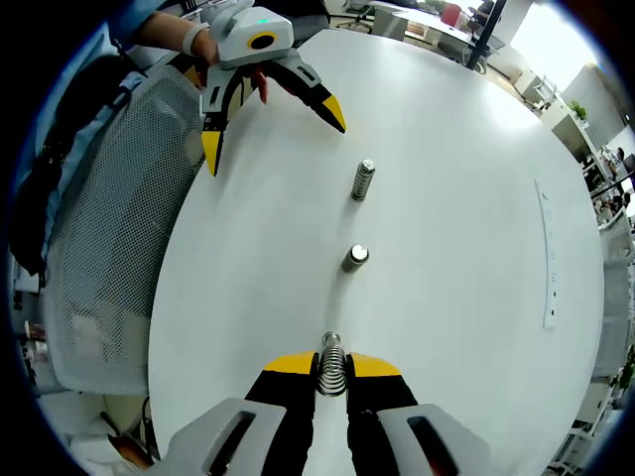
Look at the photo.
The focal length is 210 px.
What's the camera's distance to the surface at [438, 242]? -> Depth: 217 millimetres.
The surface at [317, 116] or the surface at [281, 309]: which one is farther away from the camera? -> The surface at [317, 116].
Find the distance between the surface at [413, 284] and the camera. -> Approximately 206 millimetres.
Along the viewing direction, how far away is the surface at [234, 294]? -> 200 millimetres or so.
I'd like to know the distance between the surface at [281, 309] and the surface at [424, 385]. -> Close to 178 millimetres.
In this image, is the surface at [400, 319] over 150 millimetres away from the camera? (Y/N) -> Y
